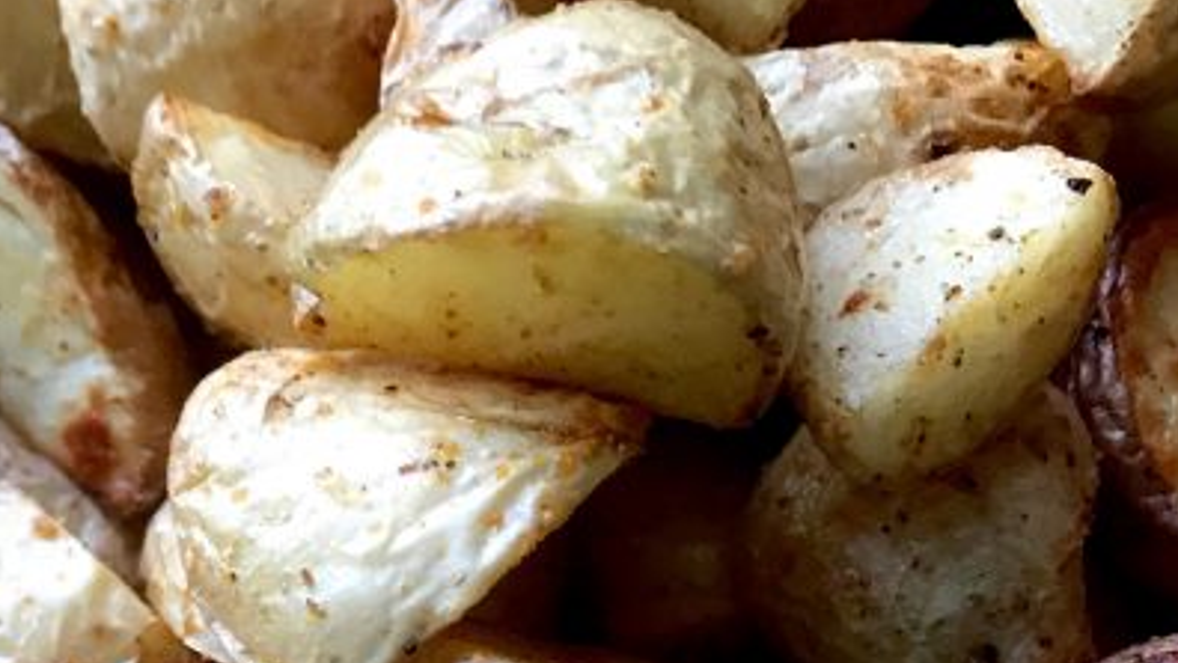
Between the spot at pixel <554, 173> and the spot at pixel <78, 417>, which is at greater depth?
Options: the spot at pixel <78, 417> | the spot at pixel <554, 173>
the spot at pixel <78, 417>
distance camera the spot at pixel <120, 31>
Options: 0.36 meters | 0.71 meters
0.36 meters
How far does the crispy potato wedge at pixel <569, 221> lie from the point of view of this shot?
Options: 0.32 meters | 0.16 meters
0.32 meters
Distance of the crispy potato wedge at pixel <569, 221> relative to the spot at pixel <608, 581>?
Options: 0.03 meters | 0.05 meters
0.05 meters
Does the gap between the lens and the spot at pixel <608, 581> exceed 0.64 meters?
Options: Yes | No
No
